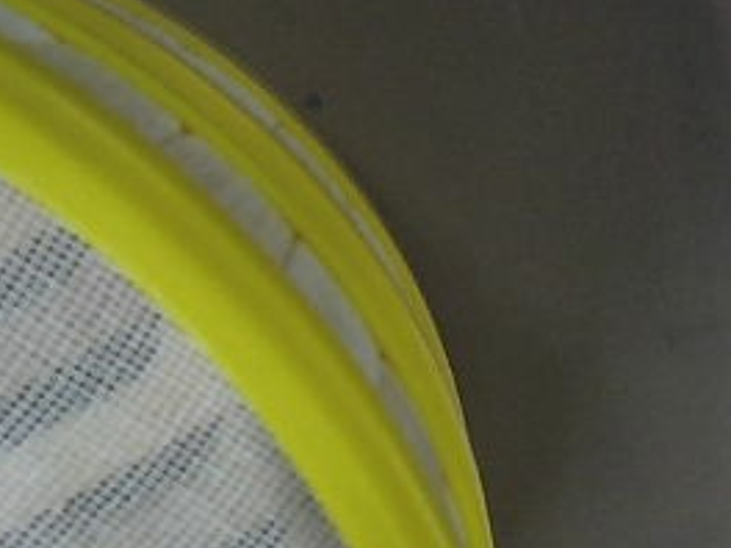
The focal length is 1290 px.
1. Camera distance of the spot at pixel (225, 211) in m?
It's about 0.115 metres away.
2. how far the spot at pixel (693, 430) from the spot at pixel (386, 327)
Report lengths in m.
approx 0.109 metres
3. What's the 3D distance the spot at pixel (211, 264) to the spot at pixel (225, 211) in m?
That's roughly 0.006 metres.
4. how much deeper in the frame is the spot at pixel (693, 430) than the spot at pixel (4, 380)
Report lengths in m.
0.094 metres behind.
